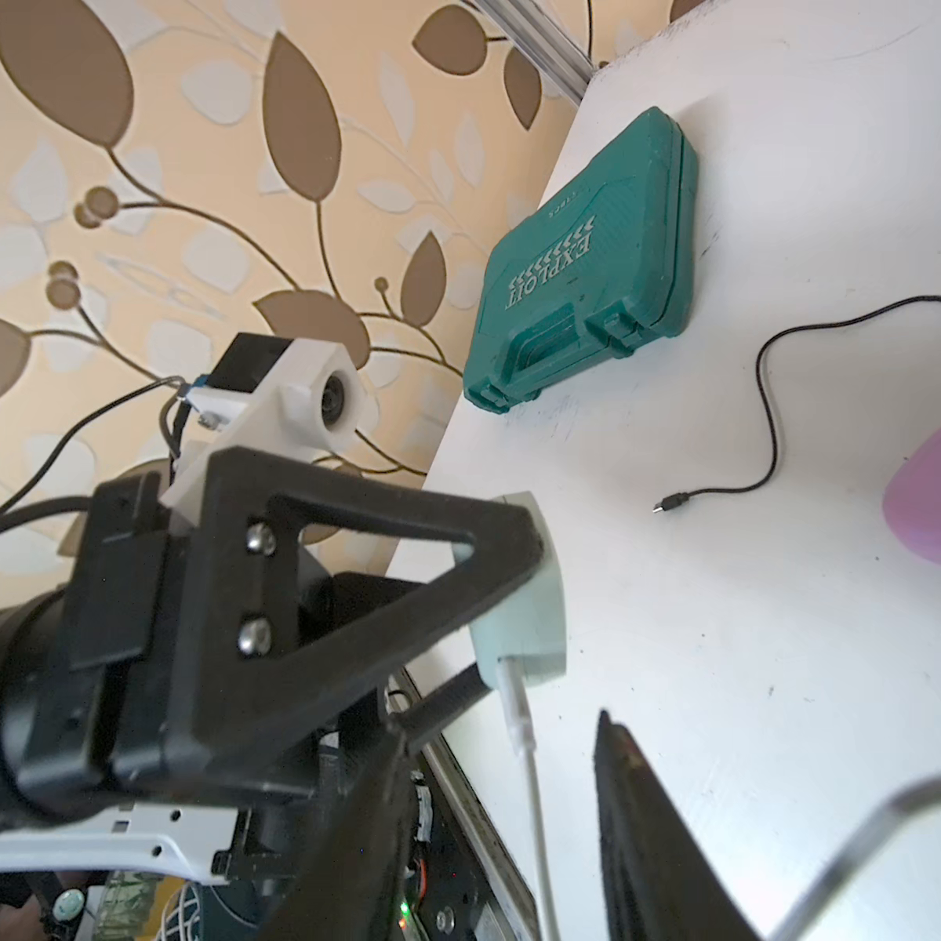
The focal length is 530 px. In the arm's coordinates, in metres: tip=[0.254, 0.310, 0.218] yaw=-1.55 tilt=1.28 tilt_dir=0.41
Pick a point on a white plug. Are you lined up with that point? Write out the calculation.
White plug: pixel (515, 703)
Where the gripper would land if it went straight down: (933, 820)
Offset right in the image ≈ -0.024 m
Offset up in the image ≈ 0.016 m
Image right, in the arm's axes = (cos(yaw), sin(yaw)) = (cos(-1.55), sin(-1.55)) = (0.021, -1.000)
Image up, in the arm's axes = (-sin(yaw), cos(yaw)) = (1.000, 0.021)
Move = offset right * image right + offset up * image up = -0.024 * (0.021, -1.000) + 0.016 * (1.000, 0.021) = (0.015, 0.024) m
Goal = tip + move = (0.254, 0.310) + (0.015, 0.024) = (0.269, 0.334) m
Distance to move = sqrt(0.015^2 + 0.024^2) = 0.028 m
Lined up (within 0.02 m)? 0.028 >= 0.02, so no
